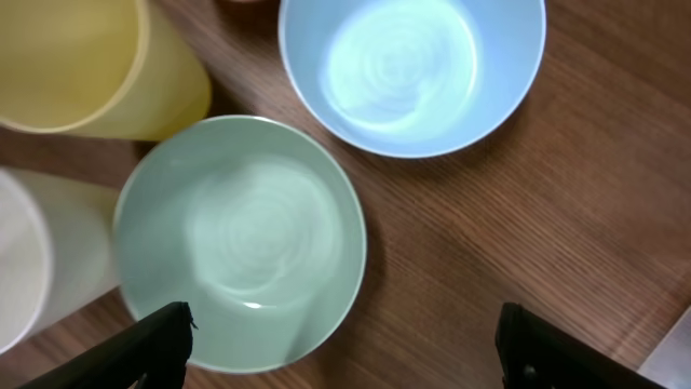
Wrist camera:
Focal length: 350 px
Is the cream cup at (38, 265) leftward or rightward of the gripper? left
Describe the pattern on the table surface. Brown wood grain
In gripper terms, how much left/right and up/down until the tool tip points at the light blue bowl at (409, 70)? right by 3.7 centimetres / up by 4.8 centimetres
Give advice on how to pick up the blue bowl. Grip it by the rim with one finger inside and one outside, and lift it gently while keeping it level.
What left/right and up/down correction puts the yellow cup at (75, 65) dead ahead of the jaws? left by 14.0 centimetres / up by 5.4 centimetres
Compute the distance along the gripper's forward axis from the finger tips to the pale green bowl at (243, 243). 10.5 centimetres
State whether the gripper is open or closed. Open
